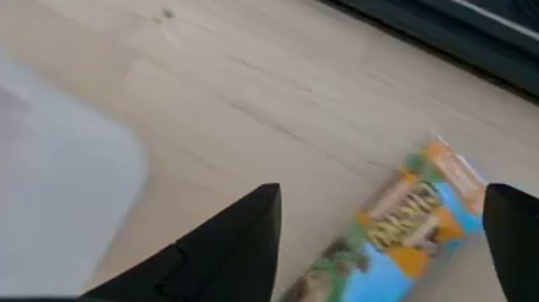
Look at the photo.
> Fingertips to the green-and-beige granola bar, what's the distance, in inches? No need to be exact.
3 inches.
